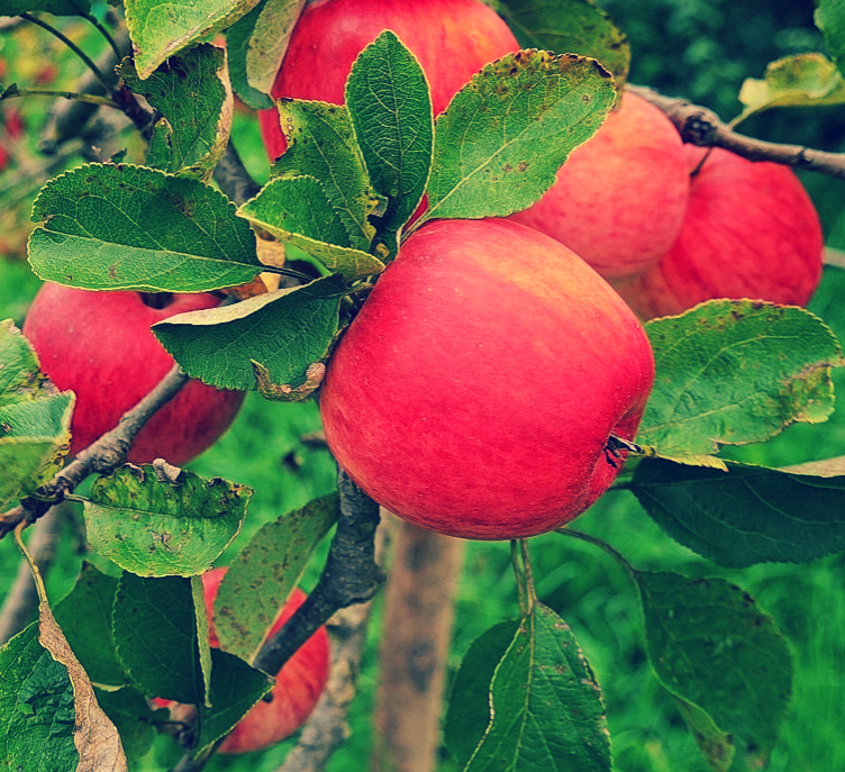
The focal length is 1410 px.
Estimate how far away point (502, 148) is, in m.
0.342
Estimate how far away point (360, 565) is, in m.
0.403
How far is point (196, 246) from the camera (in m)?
0.332
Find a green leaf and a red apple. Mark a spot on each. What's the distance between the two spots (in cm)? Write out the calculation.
Green leaf: pixel (139, 232), depth: about 32.8 cm
Red apple: pixel (487, 383), depth: about 32.4 cm
Gap in the image plane: about 8.8 cm
Depth gap = 32.8 - 32.4 = 0.4 cm
Total distance = sqrt(gap in the image plane^2 + depth gap^2) = sqrt(8.8^2 + 0.4^2) = 8.8 cm
